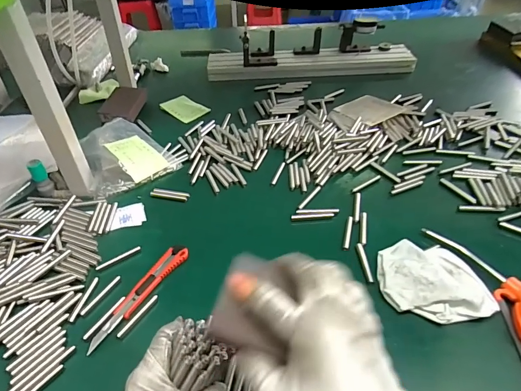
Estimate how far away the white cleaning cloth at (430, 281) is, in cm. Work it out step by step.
Edge pixels: (376, 273), (499, 308)
Physical size across the view ≈ 14.1 cm
Size in pixels = √((499 − 376)² + (308 − 273)²) = 128 px
Focal length ≈ 350 px
Distance from the camera = focal length × physical size / size in pixels = 350 × 14.1 / 128 = 38.6 cm
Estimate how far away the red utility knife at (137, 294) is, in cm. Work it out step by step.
Edge pixels: (187, 248), (86, 351)
Physical size across the view ≈ 16.7 cm
Size in pixels = √((187 − 86)² + (351 − 248)²) = 144 px
Distance from the camera = focal length × physical size / size in pixels = 350 × 16.7 / 144 = 40.6 cm
